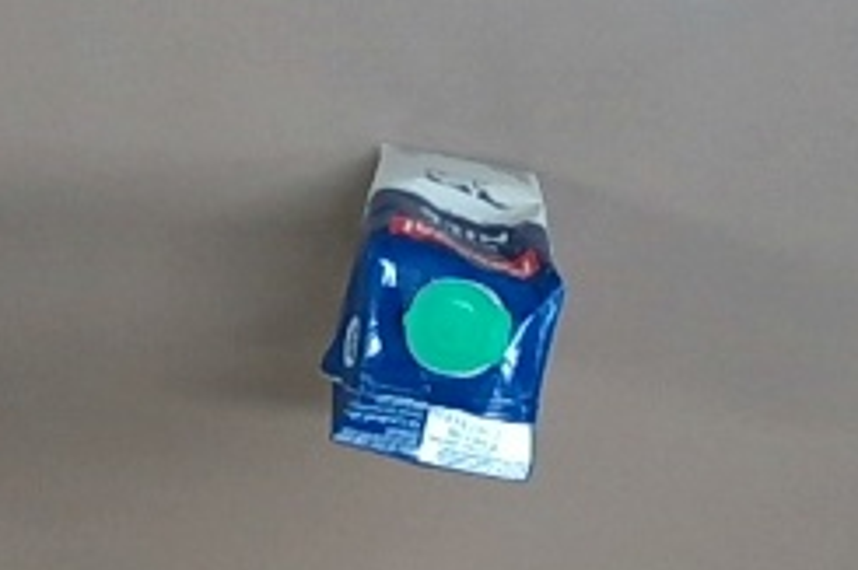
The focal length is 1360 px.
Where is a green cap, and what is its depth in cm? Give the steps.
Pixel: (457, 319)
Opposite edges: (407, 311), (510, 345)
Apparent size = sqrt((510 - 407)^2 + (345 - 311)^2) = 108 px
Actual size: about 3.6 cm
Distance from the camera = focal length * actual size / apparent size = 1360 * 3.6 / 108 = 45.3 cm
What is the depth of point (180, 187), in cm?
64.6
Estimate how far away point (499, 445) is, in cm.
45.9
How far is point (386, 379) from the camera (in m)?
0.459
